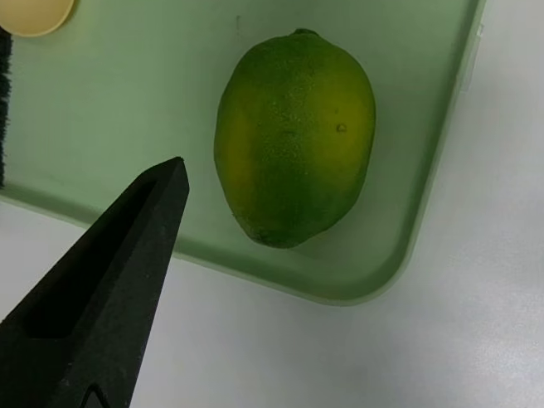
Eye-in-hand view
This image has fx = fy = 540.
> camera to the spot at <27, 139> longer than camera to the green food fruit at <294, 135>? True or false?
True.
